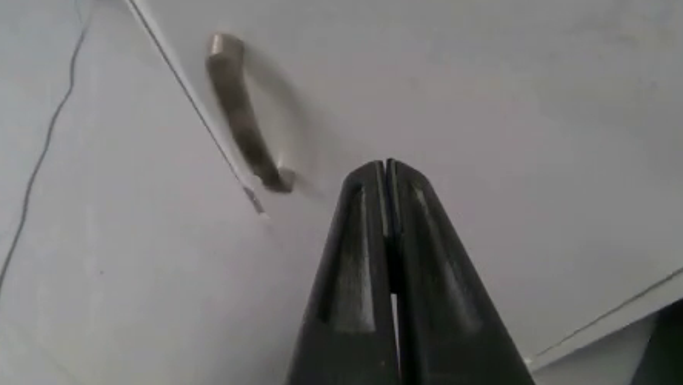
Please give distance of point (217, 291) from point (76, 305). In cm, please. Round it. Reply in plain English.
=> Estimated: 30 centimeters.
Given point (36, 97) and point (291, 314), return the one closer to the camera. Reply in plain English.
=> That's point (291, 314).
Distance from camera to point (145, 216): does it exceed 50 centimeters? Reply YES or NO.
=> YES.
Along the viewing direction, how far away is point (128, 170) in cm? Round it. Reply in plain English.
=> Maybe 107 centimeters.
